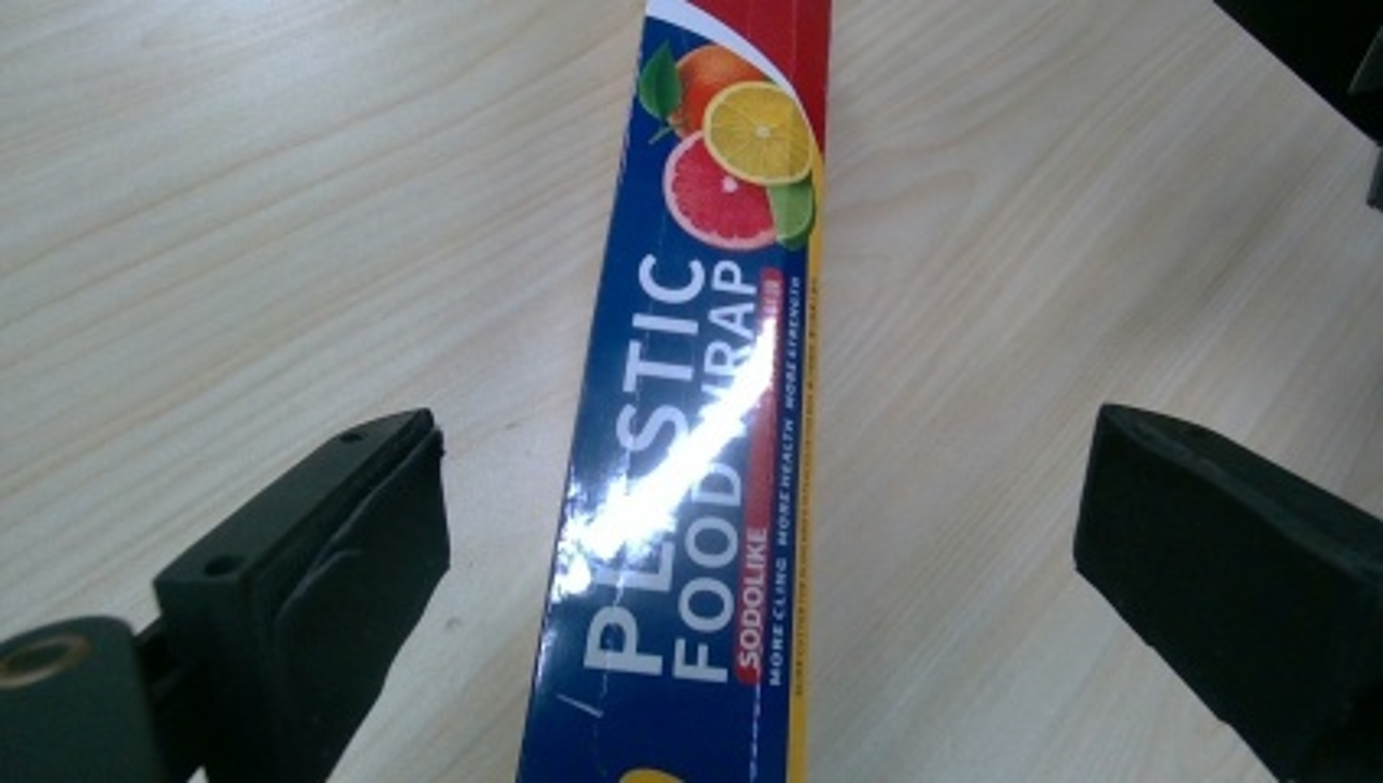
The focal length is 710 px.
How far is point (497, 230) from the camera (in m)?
0.206
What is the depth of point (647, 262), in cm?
15.2
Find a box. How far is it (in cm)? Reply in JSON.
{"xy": [670, 673], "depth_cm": 12.2}
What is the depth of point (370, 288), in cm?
19.2
